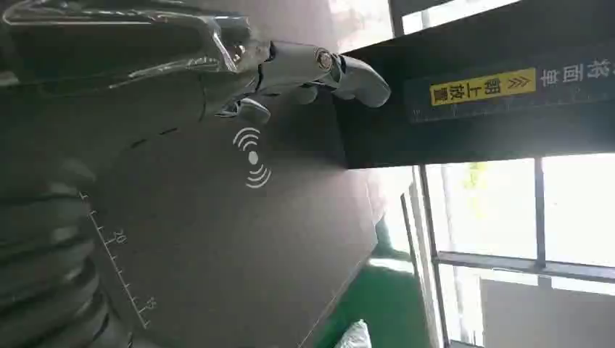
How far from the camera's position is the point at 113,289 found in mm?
159

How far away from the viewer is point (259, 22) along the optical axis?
0.947 feet

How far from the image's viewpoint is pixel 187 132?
208mm
